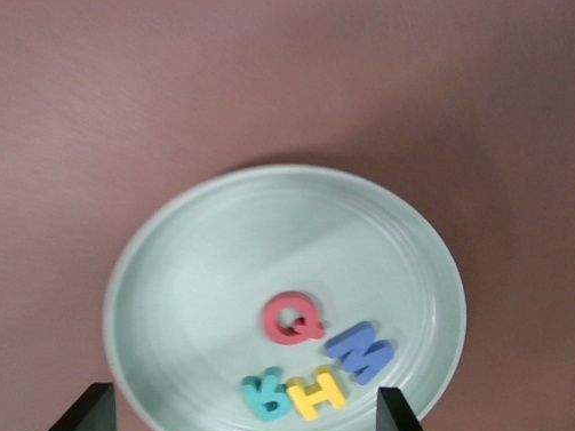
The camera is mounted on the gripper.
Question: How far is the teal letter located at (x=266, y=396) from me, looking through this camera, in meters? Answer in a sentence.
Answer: In camera coordinates, the teal letter located at (x=266, y=396) has a depth of 0.274 m.

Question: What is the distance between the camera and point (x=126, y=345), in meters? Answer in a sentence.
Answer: Looking through the camera, point (x=126, y=345) is about 0.249 m away.

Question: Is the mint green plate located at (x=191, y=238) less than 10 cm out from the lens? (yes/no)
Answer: no

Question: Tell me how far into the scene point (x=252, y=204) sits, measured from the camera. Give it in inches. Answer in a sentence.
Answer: From the lens, point (x=252, y=204) is about 9.5 in away.

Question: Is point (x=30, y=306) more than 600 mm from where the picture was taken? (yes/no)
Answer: no

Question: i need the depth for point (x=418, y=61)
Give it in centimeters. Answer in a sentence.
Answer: Point (x=418, y=61) is at a depth of 22.9 cm.

